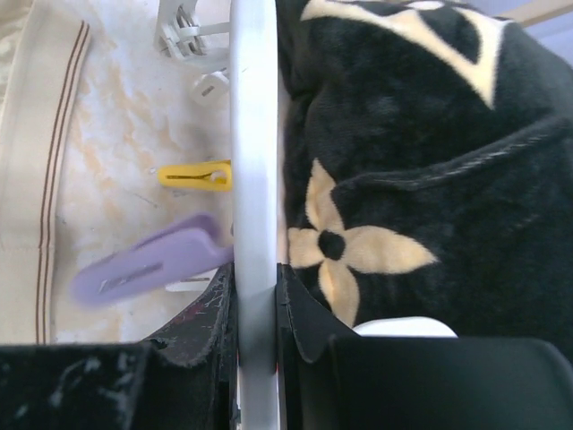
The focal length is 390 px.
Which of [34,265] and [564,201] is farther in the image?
[564,201]

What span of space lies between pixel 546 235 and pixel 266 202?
0.689 feet

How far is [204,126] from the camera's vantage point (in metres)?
0.298

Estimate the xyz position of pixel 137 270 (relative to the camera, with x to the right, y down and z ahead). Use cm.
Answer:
(-5.3, 2.0, 13.7)

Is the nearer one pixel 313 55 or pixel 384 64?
pixel 384 64

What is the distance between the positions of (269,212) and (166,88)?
0.681 feet

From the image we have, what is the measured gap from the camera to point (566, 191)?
0.801 ft

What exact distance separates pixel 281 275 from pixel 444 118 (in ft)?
0.552

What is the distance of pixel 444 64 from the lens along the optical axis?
9.23 inches

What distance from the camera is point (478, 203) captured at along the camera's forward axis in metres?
0.239

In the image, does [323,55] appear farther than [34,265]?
Yes

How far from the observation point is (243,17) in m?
0.102

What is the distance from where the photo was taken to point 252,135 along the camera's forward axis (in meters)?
0.108

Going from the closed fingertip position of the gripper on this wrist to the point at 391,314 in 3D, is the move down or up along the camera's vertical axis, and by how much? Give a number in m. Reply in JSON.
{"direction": "down", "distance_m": 0.049}

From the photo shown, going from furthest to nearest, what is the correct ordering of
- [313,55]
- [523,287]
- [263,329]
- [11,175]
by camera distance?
1. [313,55]
2. [523,287]
3. [11,175]
4. [263,329]

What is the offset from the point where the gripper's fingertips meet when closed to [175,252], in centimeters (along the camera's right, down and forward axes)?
(-2.8, -0.9, -2.2)

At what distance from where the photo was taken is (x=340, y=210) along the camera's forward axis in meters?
0.293

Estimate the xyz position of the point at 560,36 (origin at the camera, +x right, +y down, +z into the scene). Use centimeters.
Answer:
(32.2, -21.0, 46.2)

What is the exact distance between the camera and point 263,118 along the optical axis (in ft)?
0.353

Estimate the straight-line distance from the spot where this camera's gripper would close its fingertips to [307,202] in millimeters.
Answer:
179

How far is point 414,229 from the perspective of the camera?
10.19 inches

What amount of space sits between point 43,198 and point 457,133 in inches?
9.95

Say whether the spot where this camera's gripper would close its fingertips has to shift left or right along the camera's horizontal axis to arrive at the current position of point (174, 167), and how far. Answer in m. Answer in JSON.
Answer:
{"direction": "left", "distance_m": 0.070}

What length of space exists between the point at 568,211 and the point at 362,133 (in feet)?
0.448

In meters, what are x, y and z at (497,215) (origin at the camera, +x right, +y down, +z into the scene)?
(0.127, 0.000, 0.238)

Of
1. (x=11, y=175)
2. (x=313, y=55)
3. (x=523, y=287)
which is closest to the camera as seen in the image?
(x=11, y=175)
